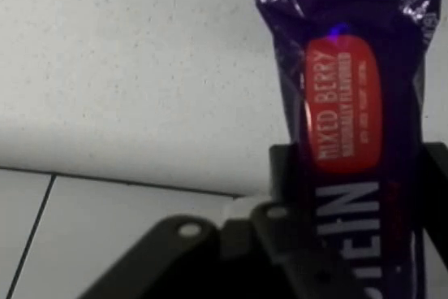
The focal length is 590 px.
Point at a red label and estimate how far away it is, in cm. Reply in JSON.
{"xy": [341, 74], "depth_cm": 14.7}
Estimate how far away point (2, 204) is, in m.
0.623
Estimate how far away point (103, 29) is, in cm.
50.8
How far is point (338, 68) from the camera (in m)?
0.147
